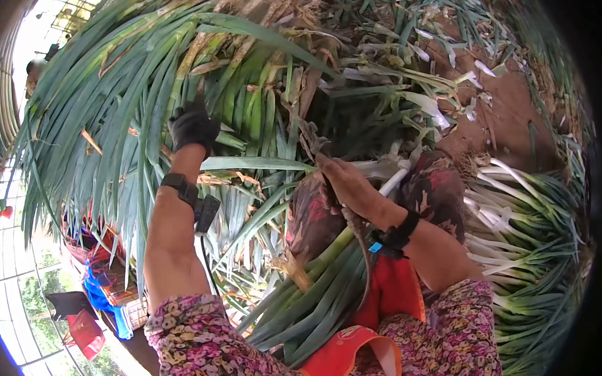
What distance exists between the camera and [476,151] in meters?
0.604

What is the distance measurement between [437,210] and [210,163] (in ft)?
1.537

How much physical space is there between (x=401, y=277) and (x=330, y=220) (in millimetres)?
177

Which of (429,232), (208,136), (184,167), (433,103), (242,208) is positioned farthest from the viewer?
(433,103)

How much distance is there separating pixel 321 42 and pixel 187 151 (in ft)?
1.699

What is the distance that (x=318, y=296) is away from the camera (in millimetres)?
318

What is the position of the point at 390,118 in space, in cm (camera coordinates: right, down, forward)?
(30.7, -23.6, 63.8)

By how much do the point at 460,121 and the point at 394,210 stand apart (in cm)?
67.6

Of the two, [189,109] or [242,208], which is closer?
[189,109]

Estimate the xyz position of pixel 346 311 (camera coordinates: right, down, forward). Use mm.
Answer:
(82, 211, 305)

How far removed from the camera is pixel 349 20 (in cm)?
73.2

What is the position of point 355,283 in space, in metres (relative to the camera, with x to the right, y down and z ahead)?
(0.101, 0.171, 0.340)

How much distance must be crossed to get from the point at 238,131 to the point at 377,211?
0.373 m

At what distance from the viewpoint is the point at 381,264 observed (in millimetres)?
374

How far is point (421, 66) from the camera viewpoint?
645mm

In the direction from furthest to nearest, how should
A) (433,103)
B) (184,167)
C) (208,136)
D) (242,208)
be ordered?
(433,103)
(242,208)
(208,136)
(184,167)

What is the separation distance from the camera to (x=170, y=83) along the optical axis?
37.4 centimetres

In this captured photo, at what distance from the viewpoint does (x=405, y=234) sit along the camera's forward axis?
0.259 m

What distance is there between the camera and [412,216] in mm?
263

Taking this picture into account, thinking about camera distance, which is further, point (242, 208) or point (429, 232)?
point (242, 208)

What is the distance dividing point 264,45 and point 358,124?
1.407ft

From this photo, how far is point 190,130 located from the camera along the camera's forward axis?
32.7cm
